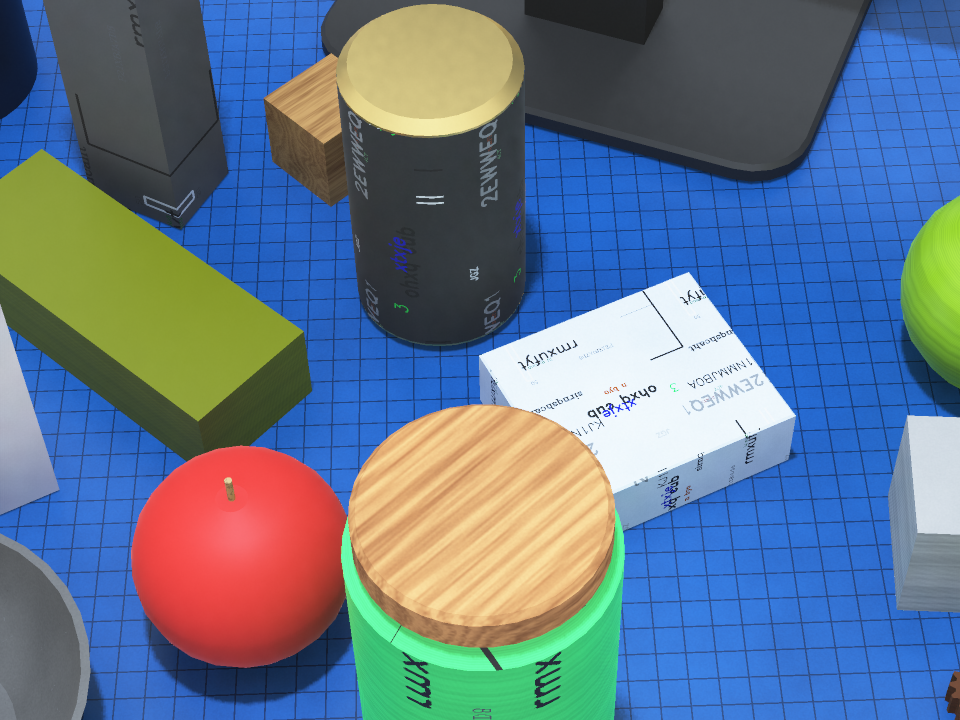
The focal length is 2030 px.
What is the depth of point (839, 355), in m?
0.78
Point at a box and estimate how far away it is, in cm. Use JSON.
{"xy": [650, 396], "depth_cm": 73.0}
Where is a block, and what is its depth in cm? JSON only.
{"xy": [141, 315], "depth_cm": 74.8}
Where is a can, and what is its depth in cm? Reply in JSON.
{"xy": [435, 171], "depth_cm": 70.2}
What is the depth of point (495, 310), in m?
0.77
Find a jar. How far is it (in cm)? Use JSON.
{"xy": [484, 571], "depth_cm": 54.3}
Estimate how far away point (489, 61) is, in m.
0.70
